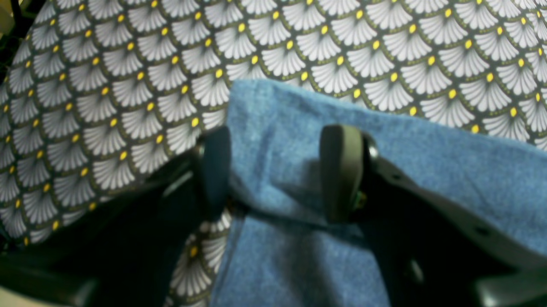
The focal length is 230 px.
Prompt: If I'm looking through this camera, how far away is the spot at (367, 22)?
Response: 6.7 in

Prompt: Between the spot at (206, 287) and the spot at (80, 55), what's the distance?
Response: 8.1 in

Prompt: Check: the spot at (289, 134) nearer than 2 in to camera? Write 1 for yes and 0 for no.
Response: 0

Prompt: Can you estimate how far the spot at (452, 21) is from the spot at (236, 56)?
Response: 6.2 in

